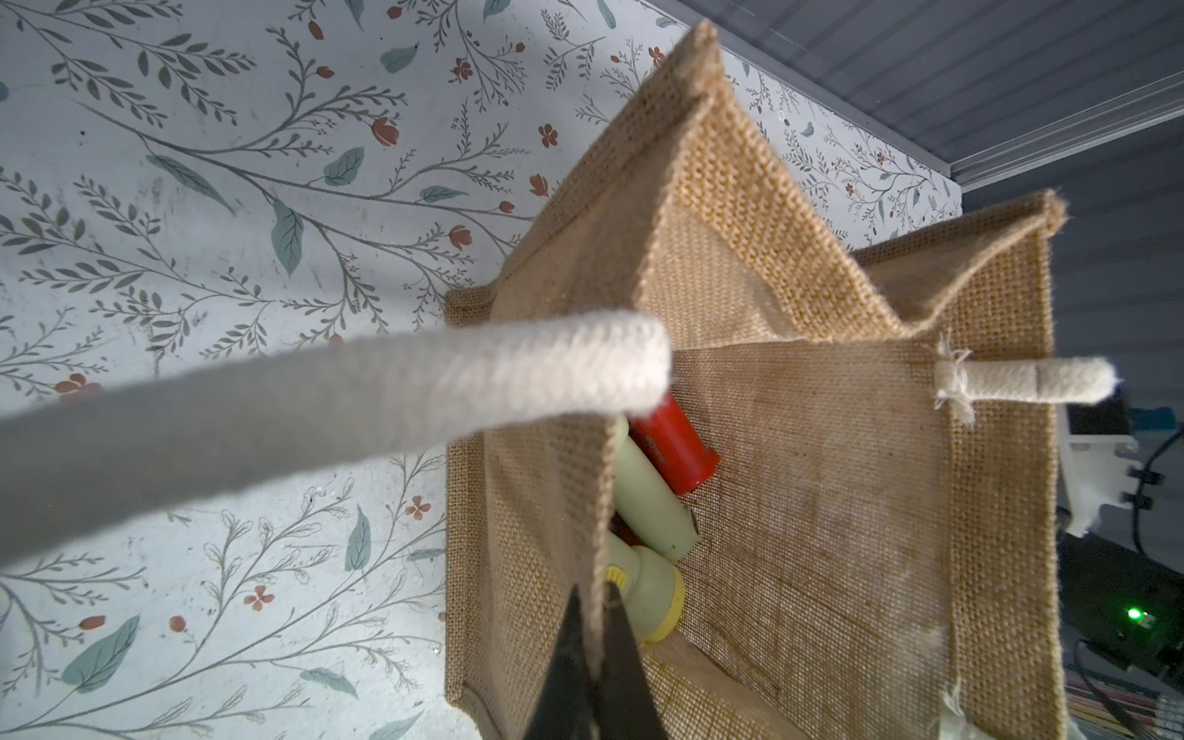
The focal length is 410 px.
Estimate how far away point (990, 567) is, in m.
0.15
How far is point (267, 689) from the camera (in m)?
0.23
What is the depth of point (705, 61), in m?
0.07
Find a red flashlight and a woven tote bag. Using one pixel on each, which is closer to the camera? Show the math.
Red flashlight: at (663, 435), depth: about 26.2 cm
Woven tote bag: at (869, 571), depth: about 19.6 cm
Compare the depths: 19.6 < 26.2
Answer: woven tote bag
